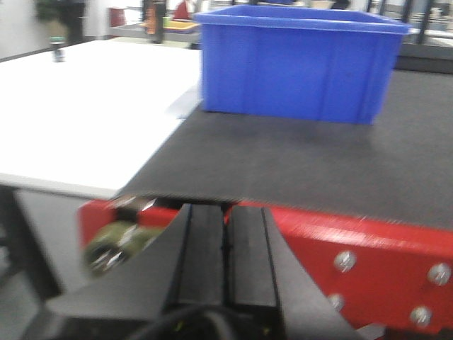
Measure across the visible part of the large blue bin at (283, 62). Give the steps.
True span ~ 30.5 cm
Endpoints: (203, 57), (390, 69)
Span in the image = sqrt((390 - 203)**2 + (69 - 57)**2) = 187 px
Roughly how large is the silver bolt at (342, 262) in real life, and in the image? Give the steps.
True span ~ 2.1 cm
Endpoints: (337, 268), (352, 253)
Span in the image = sqrt((352 - 337)**2 + (268 - 253)**2) = 21 px
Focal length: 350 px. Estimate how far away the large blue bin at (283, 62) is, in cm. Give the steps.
Distance = focal length * true span / span in the image = 350 * 30.5 / 187 = 57.1 cm
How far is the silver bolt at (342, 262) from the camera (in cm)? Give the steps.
Distance = focal length * true span / span in the image = 350 * 2.1 / 21 = 35.0 cm
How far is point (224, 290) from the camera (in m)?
0.080
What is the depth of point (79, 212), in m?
0.395
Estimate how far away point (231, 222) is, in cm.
11.0
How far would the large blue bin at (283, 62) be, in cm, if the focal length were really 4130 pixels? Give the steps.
Distance = focal length * true span / span in the image = 4130 * 30.5 / 187 = 673.6 cm
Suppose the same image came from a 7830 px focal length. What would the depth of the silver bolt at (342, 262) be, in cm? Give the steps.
Distance = focal length * true span / span in the image = 7830 * 2.1 / 21 = 783.0 cm
